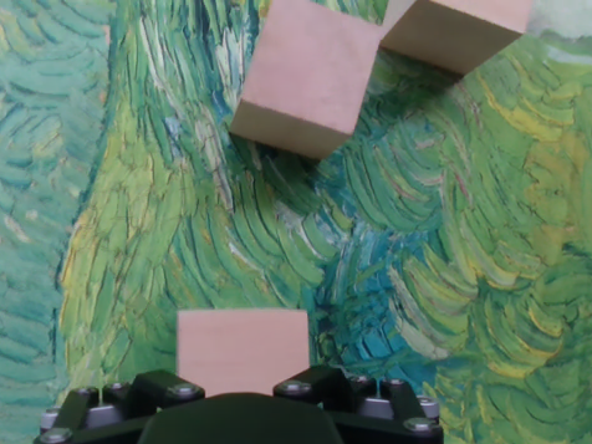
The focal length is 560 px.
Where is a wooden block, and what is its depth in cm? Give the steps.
Location: (243, 346)
Endpoints: (178, 353), (309, 353)
Size in pixels = 309 - 178 = 131 px
Physical size ~ 6.0 cm
Depth = focal length * physical size / size in pixels = 560 * 6.0 / 131 = 25.6 cm
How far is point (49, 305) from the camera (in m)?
0.30
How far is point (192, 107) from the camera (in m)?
0.32
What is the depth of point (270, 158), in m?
0.33
